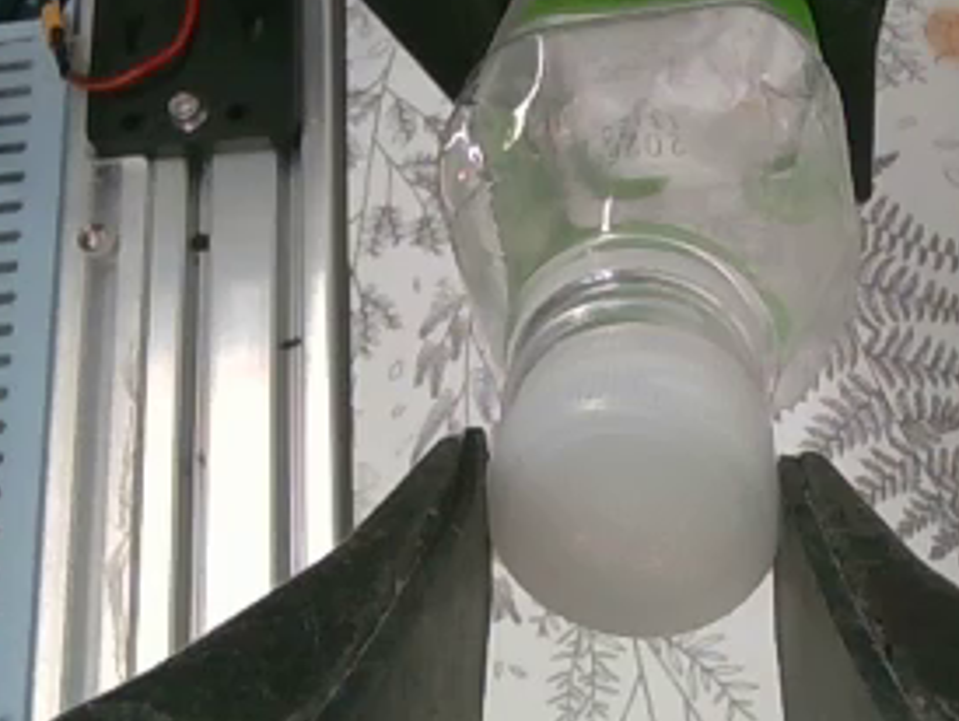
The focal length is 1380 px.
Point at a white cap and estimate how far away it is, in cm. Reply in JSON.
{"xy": [635, 474], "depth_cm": 13.8}
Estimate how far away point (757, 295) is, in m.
0.168
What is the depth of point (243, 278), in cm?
44.4
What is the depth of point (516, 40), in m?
0.191
